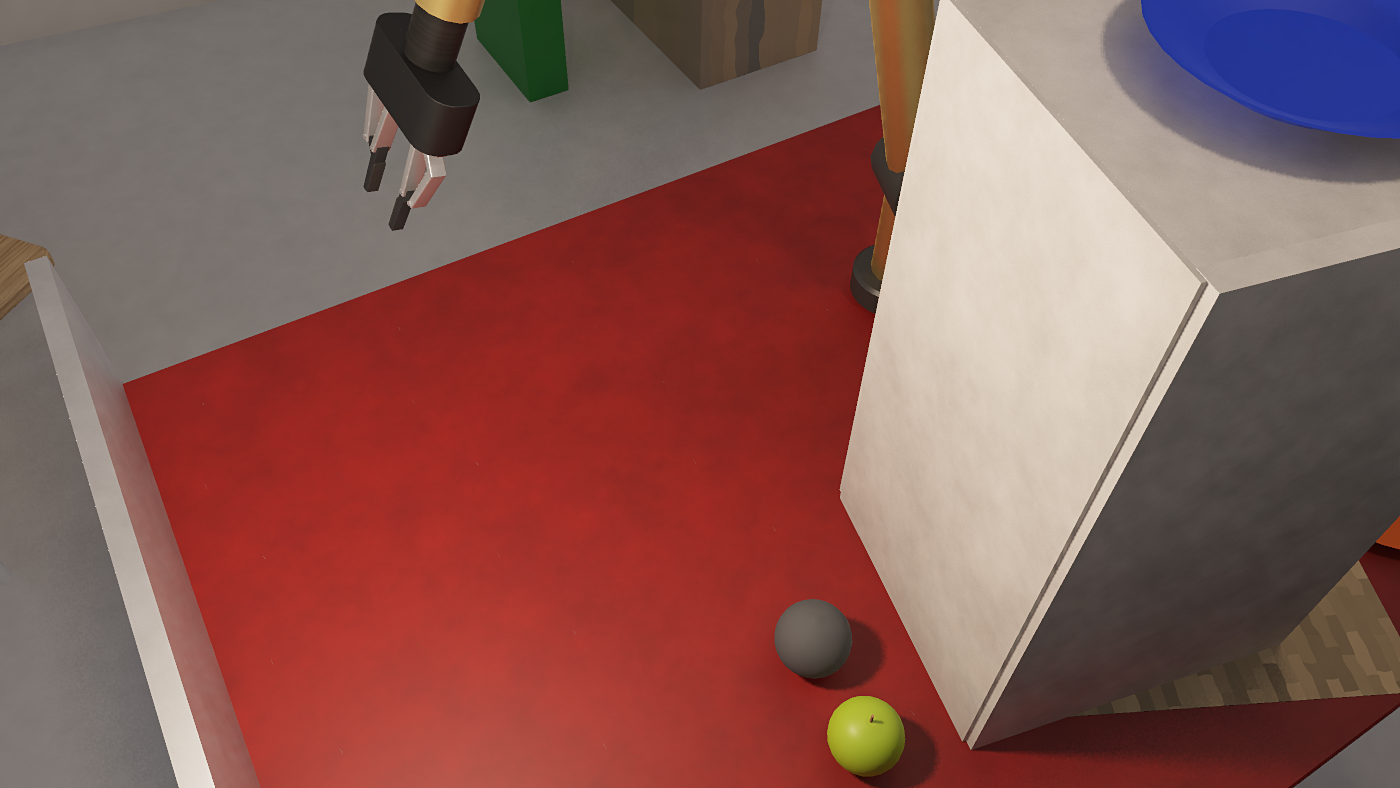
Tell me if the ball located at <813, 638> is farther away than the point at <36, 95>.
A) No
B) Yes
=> A) No
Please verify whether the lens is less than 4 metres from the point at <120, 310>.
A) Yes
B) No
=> A) Yes
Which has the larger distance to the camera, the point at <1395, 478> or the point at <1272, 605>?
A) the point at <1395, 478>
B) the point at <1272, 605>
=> B) the point at <1272, 605>
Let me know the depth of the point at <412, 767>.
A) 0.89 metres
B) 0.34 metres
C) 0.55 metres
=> A) 0.89 metres
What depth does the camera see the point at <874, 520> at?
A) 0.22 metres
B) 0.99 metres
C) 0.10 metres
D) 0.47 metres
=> B) 0.99 metres
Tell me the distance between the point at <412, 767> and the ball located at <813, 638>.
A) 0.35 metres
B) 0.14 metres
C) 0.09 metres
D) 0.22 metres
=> A) 0.35 metres
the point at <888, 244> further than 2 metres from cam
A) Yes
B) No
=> B) No
